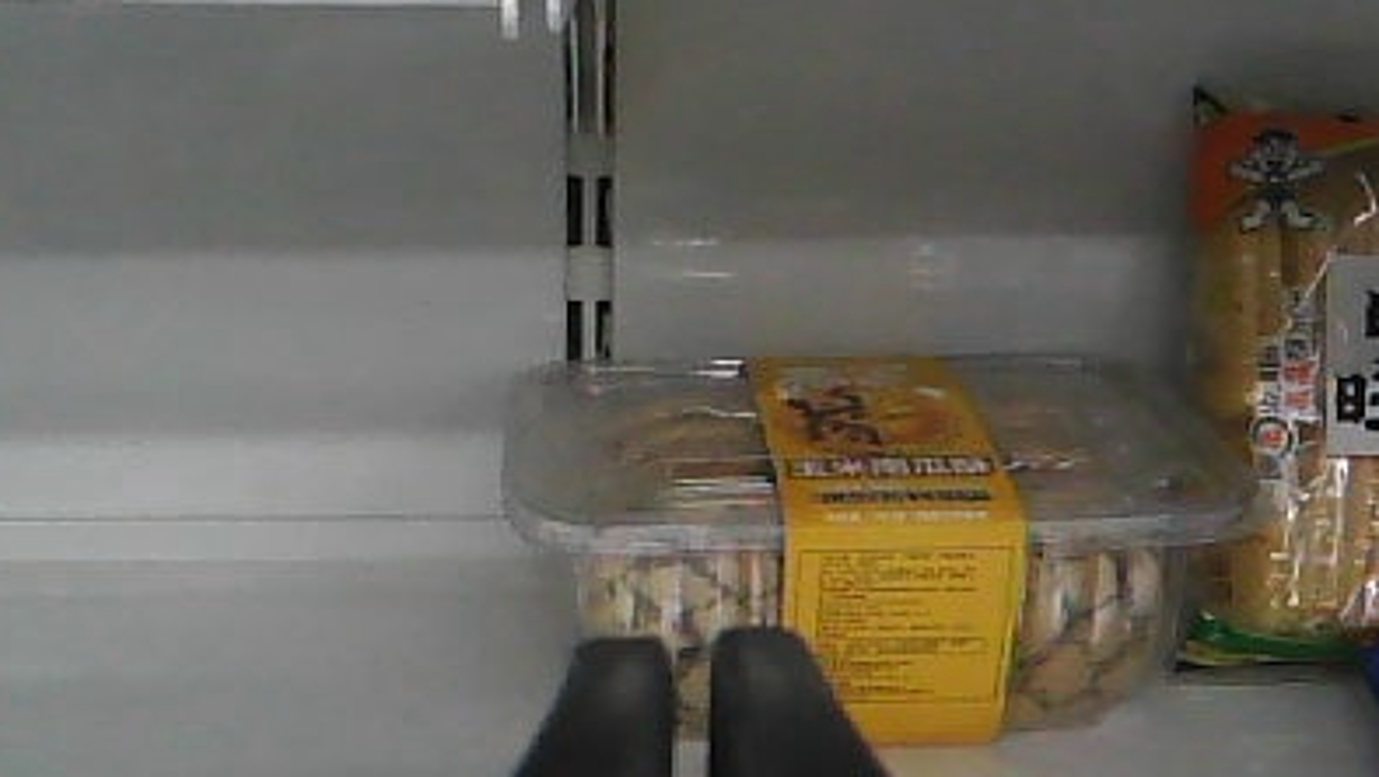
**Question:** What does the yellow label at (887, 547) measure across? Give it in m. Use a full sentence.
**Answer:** To grasp the yellow label at (887, 547), the gripper must open about 0.072 meters.

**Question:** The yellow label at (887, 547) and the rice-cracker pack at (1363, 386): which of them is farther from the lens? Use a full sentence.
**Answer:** Between the yellow label at (887, 547) and the rice-cracker pack at (1363, 386), the greater distance from the camera belongs to the rice-cracker pack.

